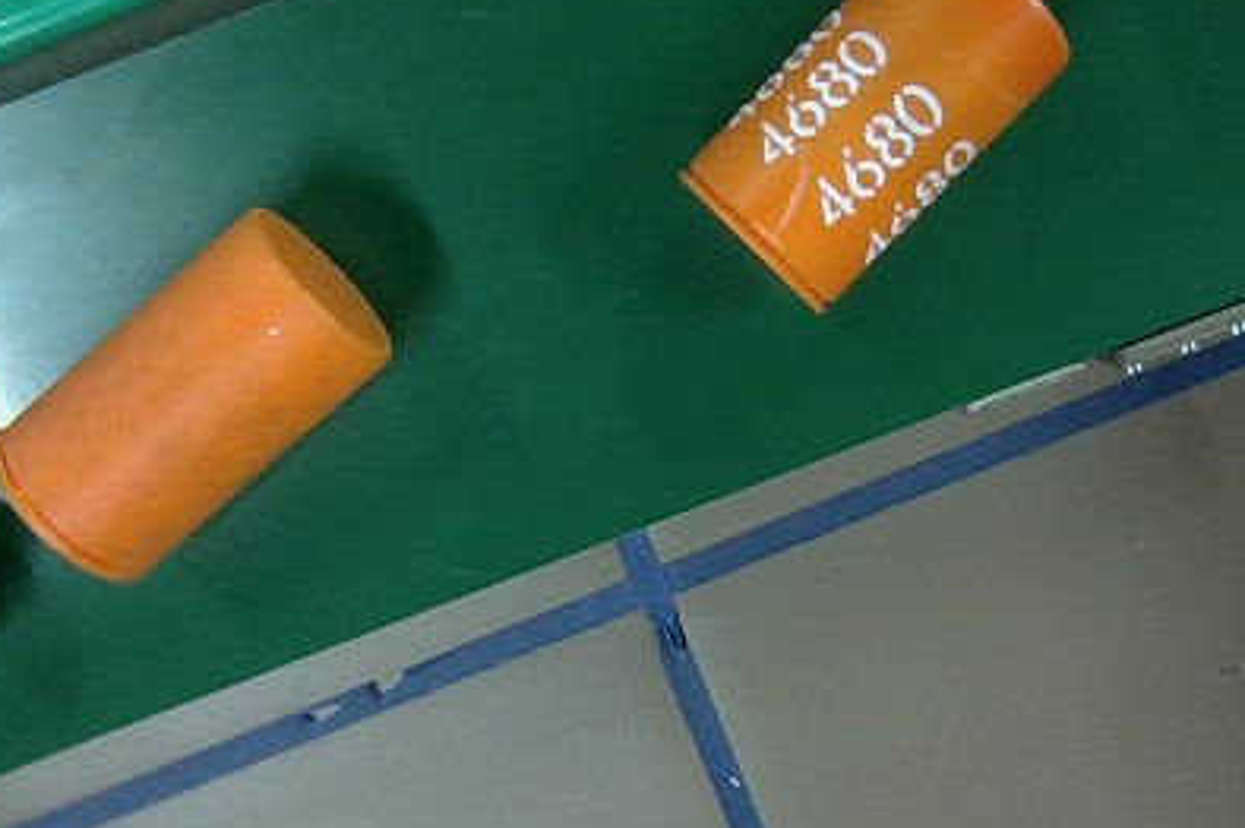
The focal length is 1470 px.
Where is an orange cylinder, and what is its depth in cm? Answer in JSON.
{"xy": [257, 339], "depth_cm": 32.5}
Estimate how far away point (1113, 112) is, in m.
0.353
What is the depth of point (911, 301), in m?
0.358
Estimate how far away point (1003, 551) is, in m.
0.441
